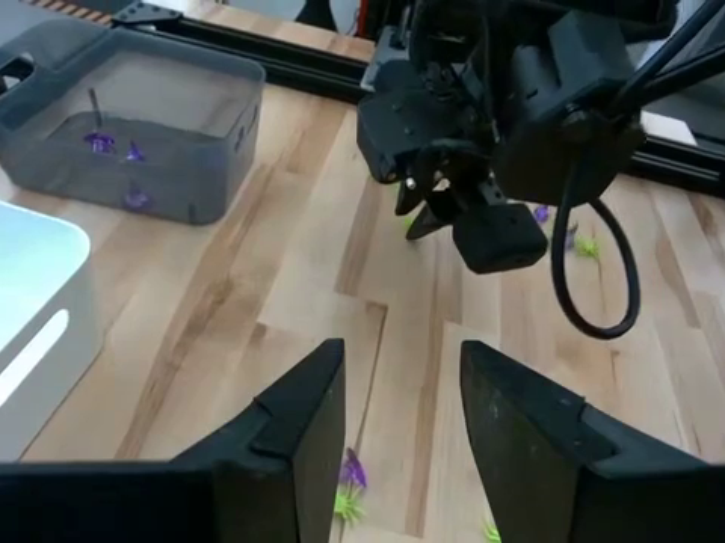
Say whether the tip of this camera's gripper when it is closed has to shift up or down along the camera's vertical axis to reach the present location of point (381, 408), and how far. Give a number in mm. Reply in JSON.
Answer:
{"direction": "down", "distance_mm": 67}

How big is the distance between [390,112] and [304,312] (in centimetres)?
14.9

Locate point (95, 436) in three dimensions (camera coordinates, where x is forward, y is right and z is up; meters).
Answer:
(0.269, -0.148, -0.092)

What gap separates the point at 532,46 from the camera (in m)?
0.23

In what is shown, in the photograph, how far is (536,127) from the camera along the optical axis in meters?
0.21

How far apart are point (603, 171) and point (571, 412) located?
0.19 m

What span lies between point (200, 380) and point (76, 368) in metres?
0.07

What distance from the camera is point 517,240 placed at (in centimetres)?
30.4

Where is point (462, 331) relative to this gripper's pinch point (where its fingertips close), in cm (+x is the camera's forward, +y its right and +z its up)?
(25.4, 6.5, -2.4)

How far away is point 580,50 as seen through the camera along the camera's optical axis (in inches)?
8.11

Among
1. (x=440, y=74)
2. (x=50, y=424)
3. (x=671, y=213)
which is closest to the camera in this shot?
(x=50, y=424)

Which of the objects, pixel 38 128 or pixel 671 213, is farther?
pixel 671 213

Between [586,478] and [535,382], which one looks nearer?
[586,478]

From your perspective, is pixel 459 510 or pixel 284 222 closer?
pixel 459 510

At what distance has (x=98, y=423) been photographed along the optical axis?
0.27 metres

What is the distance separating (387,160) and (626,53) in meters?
0.13

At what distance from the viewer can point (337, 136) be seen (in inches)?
20.00

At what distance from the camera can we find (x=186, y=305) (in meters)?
0.34

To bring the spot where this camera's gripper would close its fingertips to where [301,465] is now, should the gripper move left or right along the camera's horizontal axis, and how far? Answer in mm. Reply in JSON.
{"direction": "left", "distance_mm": 17}

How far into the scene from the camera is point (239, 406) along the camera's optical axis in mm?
295

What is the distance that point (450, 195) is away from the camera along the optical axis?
34.3cm

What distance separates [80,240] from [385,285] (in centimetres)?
21.0

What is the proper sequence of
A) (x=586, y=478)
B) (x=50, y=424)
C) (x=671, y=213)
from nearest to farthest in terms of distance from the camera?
(x=586, y=478) → (x=50, y=424) → (x=671, y=213)

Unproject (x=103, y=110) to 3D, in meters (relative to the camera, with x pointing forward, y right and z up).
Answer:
(0.465, -0.248, 0.154)

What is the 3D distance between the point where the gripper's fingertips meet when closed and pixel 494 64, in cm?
19.4

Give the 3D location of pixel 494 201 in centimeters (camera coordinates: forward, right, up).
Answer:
(32.2, 8.7, 4.6)

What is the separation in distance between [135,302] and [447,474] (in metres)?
0.23
